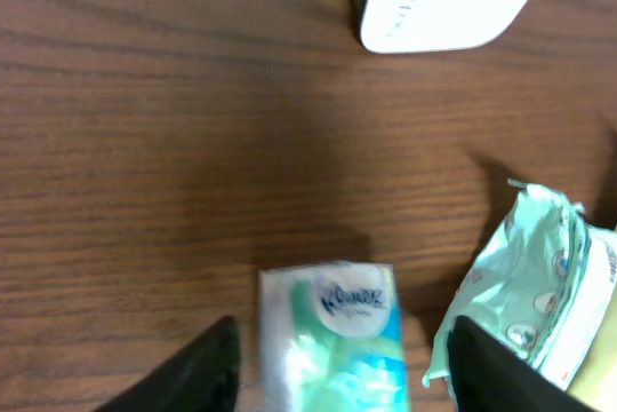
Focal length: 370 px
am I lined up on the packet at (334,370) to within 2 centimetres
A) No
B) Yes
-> A) No
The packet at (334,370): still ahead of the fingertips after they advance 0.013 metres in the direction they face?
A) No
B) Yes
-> B) Yes
